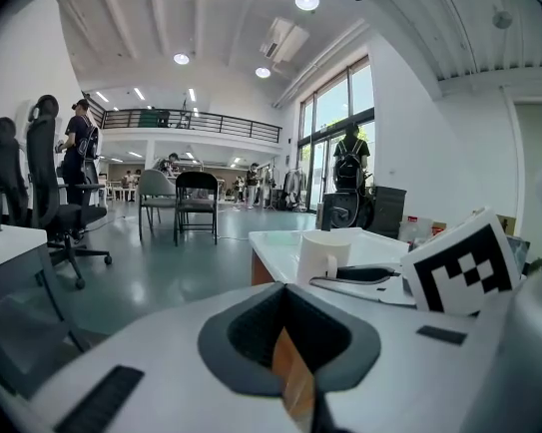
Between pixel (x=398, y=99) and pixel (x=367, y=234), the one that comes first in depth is pixel (x=367, y=234).
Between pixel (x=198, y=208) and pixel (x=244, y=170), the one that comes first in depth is pixel (x=198, y=208).
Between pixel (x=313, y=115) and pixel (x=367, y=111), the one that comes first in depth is pixel (x=367, y=111).
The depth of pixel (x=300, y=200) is 16.2 feet.
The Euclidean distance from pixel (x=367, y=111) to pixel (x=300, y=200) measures 10.5 feet.
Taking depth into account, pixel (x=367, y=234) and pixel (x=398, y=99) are 9.6 feet apart.
